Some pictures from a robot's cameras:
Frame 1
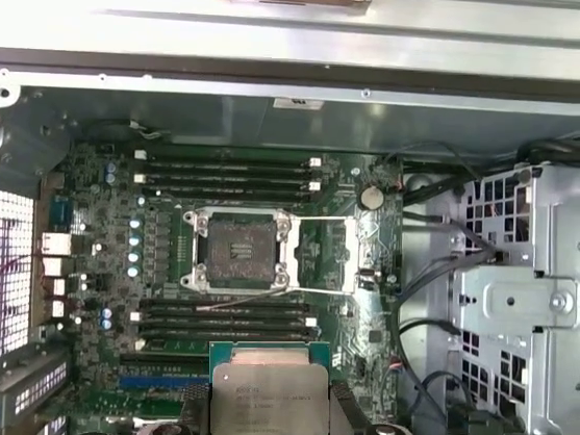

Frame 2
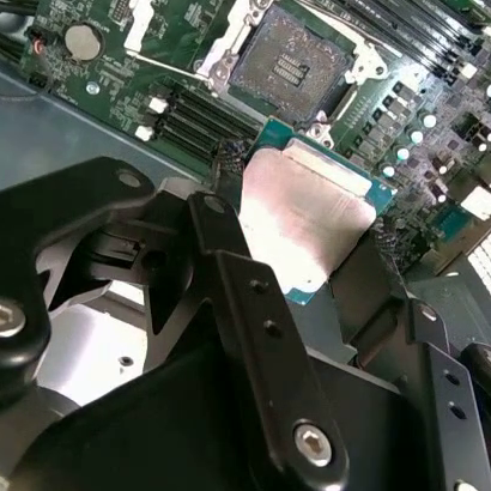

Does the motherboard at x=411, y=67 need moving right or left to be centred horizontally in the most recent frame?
left
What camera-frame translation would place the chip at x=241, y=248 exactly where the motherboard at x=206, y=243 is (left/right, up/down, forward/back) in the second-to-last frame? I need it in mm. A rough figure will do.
left by 30, up by 4, back by 2
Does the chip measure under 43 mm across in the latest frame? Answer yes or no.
no
